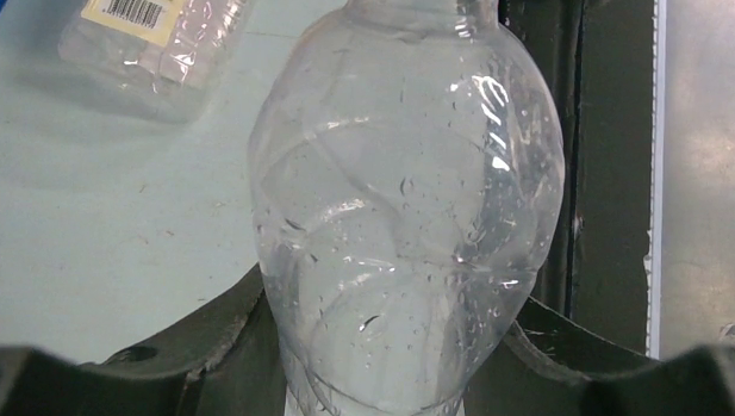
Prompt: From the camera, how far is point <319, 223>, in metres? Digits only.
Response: 0.081

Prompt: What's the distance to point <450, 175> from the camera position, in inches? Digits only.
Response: 3.1

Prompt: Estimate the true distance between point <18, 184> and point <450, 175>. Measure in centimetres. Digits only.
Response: 38.4

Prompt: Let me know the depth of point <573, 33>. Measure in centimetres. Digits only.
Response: 38.4

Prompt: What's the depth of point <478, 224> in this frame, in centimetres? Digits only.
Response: 7.9

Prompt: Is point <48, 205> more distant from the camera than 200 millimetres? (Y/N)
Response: Y

